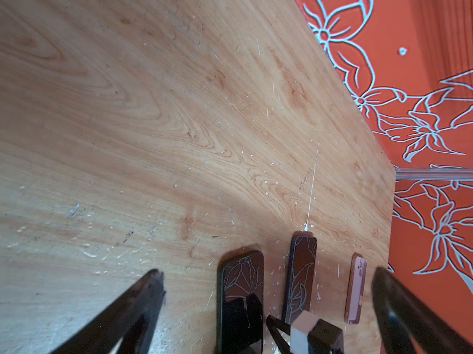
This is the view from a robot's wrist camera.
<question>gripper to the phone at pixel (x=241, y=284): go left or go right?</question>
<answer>left</answer>
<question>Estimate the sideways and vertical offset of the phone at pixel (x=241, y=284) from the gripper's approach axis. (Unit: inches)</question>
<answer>left by 1, down by 7</answer>
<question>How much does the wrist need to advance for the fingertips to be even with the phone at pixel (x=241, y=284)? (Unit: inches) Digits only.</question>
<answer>5</answer>
